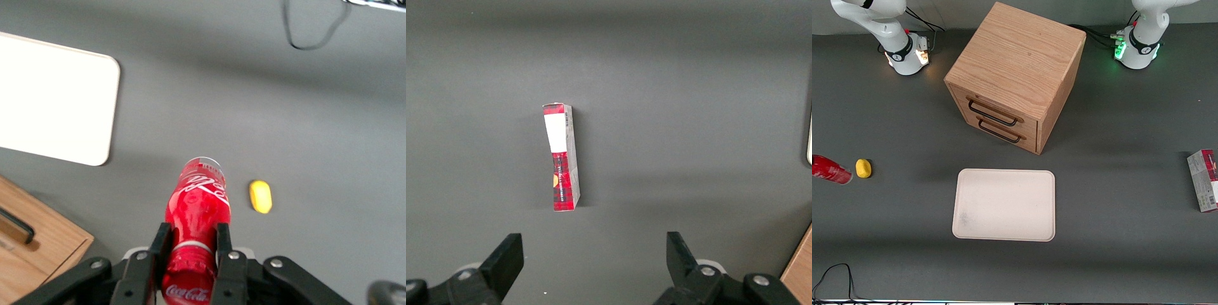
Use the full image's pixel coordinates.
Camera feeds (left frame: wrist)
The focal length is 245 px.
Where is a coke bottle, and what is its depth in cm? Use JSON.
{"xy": [198, 191], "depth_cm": 18.2}
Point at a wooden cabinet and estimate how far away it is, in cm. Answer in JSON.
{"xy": [32, 255], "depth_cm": 50.5}
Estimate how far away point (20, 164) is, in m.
0.623
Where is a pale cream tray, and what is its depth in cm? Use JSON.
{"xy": [51, 102], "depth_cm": 59.0}
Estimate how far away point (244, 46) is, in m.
0.562
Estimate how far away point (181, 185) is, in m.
0.203
